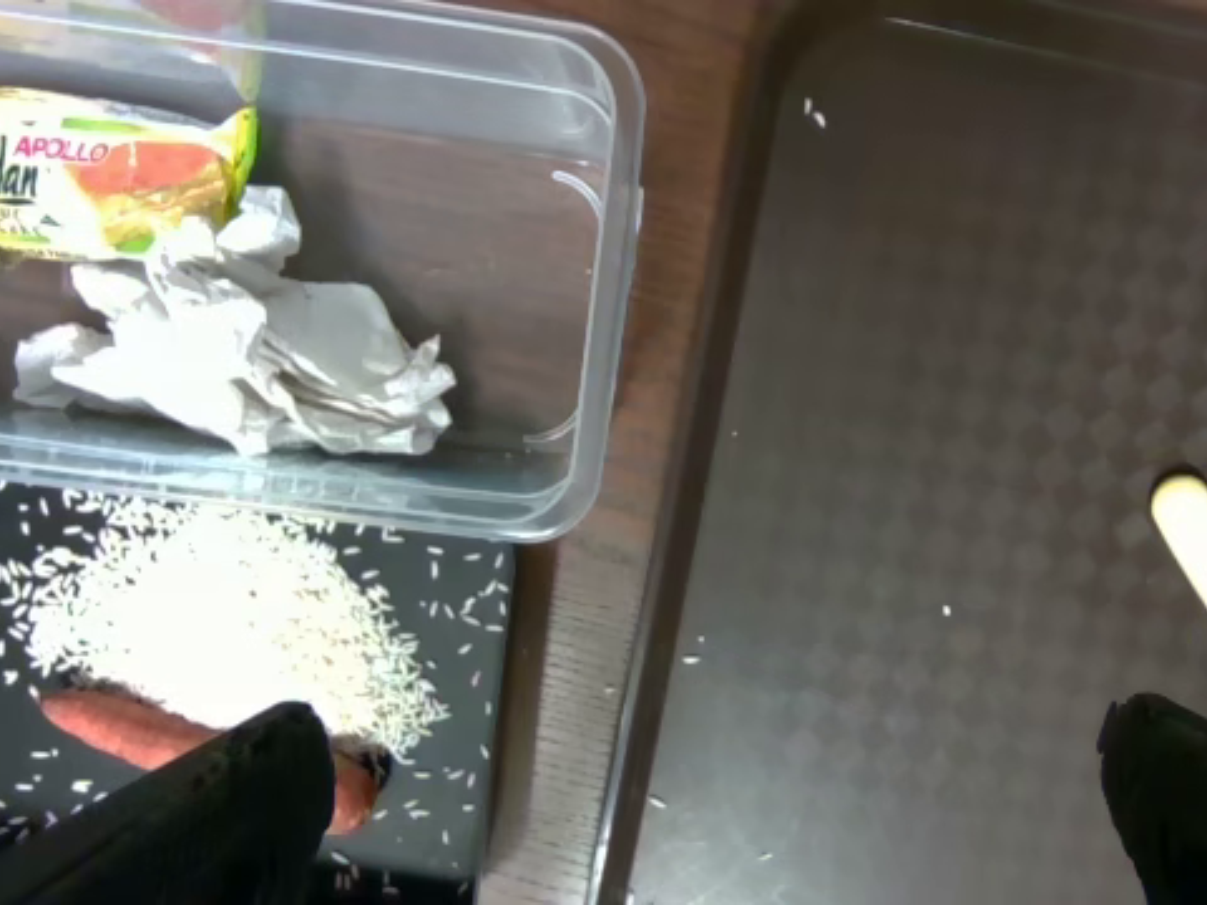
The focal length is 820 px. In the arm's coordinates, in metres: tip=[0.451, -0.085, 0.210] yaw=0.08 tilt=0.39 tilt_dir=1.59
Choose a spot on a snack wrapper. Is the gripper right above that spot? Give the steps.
Snack wrapper: pixel (89, 177)
Spot straight below the gripper: (694, 504)
Error right in the picture ≈ -0.209 m
Error up in the picture ≈ 0.115 m
Picture right, in the arm's axes = (cos(yaw), sin(yaw)) = (cos(0.08), sin(0.08)) = (0.997, 0.080)
Picture up, in the arm's axes = (-sin(yaw), cos(yaw)) = (-0.080, 0.997)
Move = error right * picture right + error up * picture up = -0.209 * (0.997, 0.080) + 0.115 * (-0.080, 0.997) = (-0.218, 0.098) m
Target = tip + move = (0.451, -0.085) + (-0.218, 0.098) = (0.233, 0.013) m
Length of the move = sqrt((-0.218)^2 + 0.098^2) = 0.239 m
Lined up (within 0.02 m)? 0.239 >= 0.02, so no
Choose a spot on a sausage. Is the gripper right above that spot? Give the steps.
Sausage: pixel (154, 732)
Spot straight below the gripper: (694, 504)
Error right in the picture ≈ -0.206 m
Error up in the picture ≈ -0.089 m
Picture right, in the arm's axes = (cos(yaw), sin(yaw)) = (cos(0.08), sin(0.08)) = (0.997, 0.080)
Picture up, in the arm's axes = (-sin(yaw), cos(yaw)) = (-0.080, 0.997)
Move = error right * picture right + error up * picture up = -0.206 * (0.997, 0.080) + (-0.089) * (-0.080, 0.997) = (-0.198, -0.105) m
Target = tip + move = (0.451, -0.085) + (-0.198, -0.105) = (0.253, -0.190) m
Length of the move = sqrt((-0.198)^2 + (-0.105)^2) = 0.224 m
Lined up (within 0.02 m)? 0.224 >= 0.02, so no
